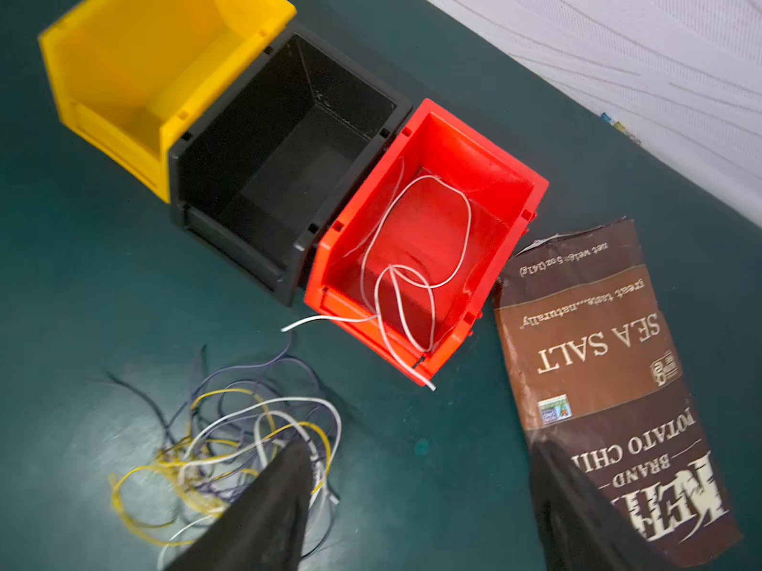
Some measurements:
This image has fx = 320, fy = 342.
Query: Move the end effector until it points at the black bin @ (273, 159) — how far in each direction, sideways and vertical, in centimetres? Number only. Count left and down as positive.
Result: [+14.5, -4.4]
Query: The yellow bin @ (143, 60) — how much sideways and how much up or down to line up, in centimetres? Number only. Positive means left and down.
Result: [+24.7, -12.2]
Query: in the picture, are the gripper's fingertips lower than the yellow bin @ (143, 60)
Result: yes
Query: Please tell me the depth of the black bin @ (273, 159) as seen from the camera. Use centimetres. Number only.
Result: 31.8
